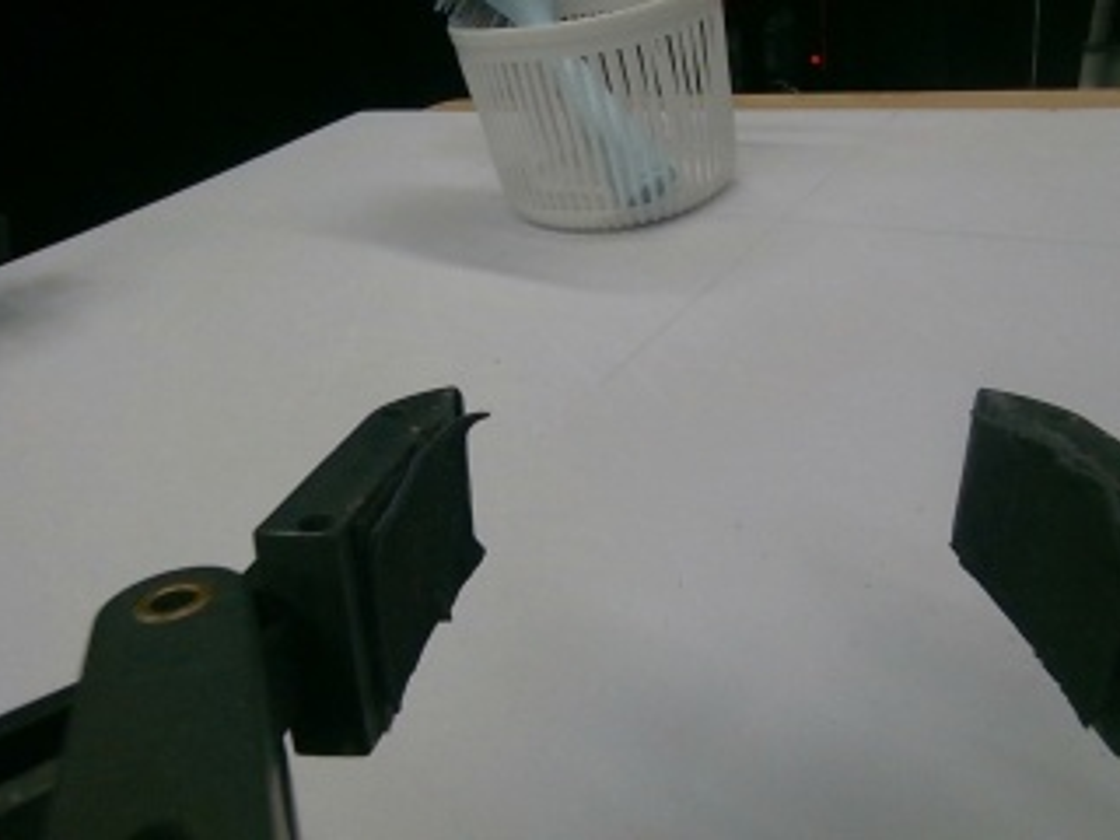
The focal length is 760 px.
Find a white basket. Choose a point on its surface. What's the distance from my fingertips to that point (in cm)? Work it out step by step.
Where the fingertips would meet: pixel (713, 464), depth ≈ 11.2 cm
White basket: pixel (600, 89), depth ≈ 32.1 cm
Forward = object depth - fingertip depth = 32.1 - 11.2 = 20.9 cm
Right of the fingertips ≈ -3.1 cm
Down from the fingertips ≈ -14.6 cm
Distance = √(forward² + right² + down²) = √(20.9² + (-3.1)² + (-14.6)²) = 25.7 cm
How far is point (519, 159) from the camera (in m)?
0.36
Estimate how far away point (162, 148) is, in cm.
73.4
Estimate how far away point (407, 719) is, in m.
0.17
